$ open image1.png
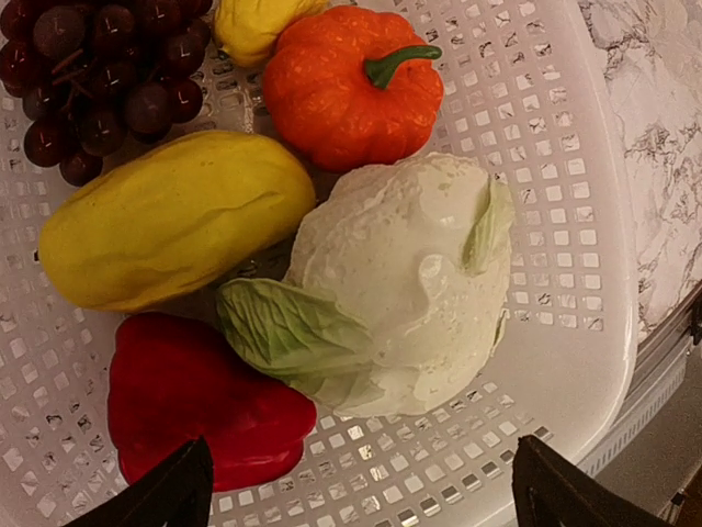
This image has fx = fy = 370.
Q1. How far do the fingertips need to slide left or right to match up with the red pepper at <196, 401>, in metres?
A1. left: 0.057

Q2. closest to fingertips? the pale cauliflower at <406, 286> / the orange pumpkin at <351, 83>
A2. pale cauliflower

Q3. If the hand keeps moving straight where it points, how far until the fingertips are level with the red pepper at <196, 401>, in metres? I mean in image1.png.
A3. 0.024

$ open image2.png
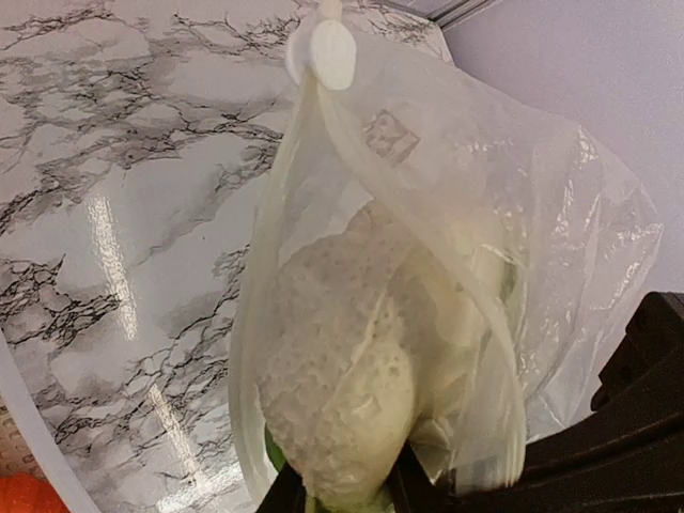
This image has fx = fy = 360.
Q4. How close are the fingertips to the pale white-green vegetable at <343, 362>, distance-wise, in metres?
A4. 0.041

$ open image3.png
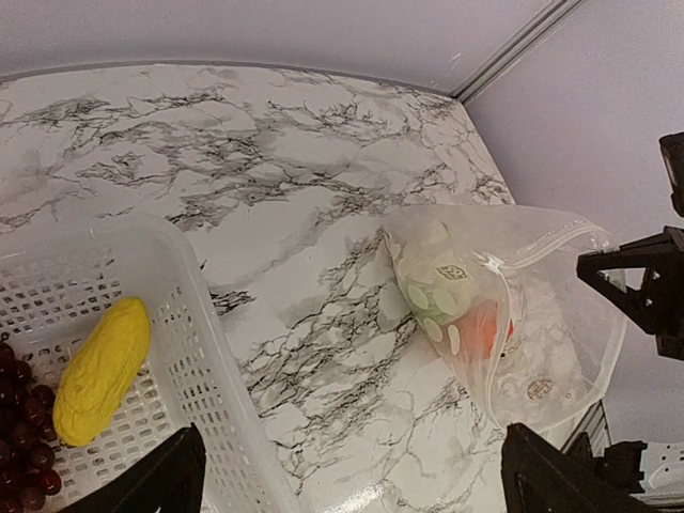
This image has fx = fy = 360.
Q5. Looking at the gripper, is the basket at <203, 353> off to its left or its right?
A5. left

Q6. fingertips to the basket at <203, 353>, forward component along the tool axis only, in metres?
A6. 0.101

